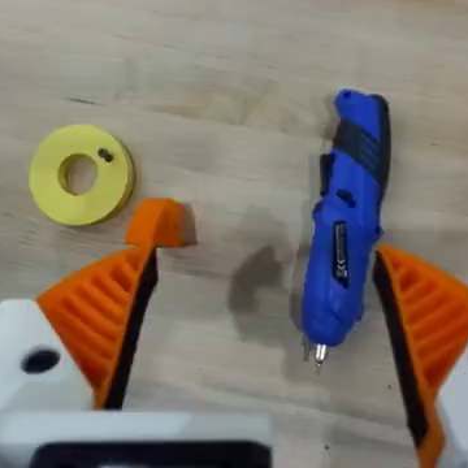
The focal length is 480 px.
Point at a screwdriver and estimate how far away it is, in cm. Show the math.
Pixel: (350, 215)
Opposite edges: (331, 346), (362, 92)
Span in the image = sqrt((362 - 331)**2 + (346 - 92)**2) = 256 px
Physical span ~ 20.0 cm
Distance from the camera = focal length * physical span / span in the image = 480 * 20.0 / 256 = 37.5 cm
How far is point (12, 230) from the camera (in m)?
0.430
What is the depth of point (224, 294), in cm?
40.8
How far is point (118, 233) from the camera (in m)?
0.421
